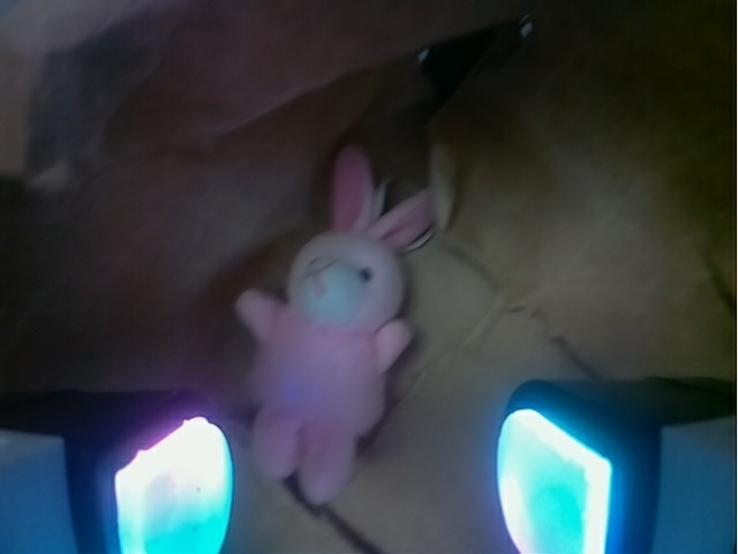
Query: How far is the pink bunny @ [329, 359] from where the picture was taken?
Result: 11.6 centimetres.
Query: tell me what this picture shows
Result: a pink plush bunny lies on a creased brownish surface in dim light, with two glowing gripper fingers at the bottom corners and a dark object near the top.
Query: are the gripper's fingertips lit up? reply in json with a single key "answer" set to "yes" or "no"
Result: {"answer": "yes"}
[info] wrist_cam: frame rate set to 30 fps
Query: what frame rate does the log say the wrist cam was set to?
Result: the log says it was set to 30 fps.
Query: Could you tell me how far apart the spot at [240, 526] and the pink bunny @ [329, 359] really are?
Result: 7.9 centimetres.
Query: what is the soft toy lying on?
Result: the soft toy is lying on a creased brown surface.
